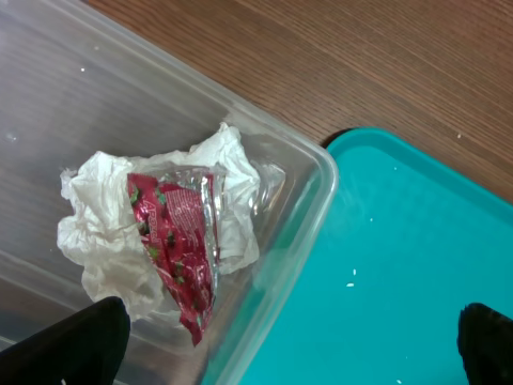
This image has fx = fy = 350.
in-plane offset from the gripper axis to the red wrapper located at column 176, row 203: left by 8.0 cm, then down by 3.8 cm
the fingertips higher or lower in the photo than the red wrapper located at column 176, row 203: lower
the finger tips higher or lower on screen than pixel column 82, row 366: higher
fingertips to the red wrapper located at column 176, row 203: 16.5 cm
